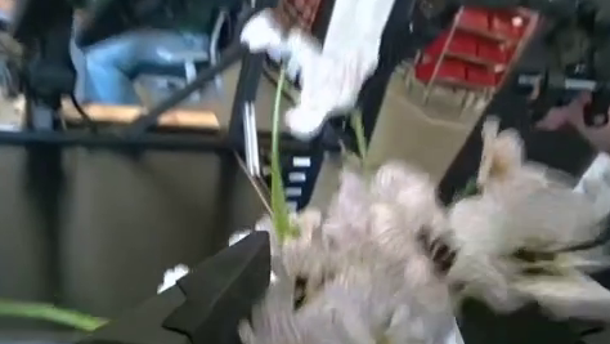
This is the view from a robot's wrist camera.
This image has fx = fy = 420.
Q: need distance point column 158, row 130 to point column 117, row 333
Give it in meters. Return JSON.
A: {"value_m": 0.868}
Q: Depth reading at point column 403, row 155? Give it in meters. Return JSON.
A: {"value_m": 3.159}
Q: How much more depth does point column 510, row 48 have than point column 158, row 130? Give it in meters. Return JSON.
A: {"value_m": 3.419}
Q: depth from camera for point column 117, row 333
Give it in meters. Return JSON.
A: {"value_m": 0.059}
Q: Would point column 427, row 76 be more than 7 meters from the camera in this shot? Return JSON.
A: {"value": false}
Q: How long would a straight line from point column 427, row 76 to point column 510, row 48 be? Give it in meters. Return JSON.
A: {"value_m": 0.915}
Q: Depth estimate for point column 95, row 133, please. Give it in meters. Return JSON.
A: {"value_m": 0.799}
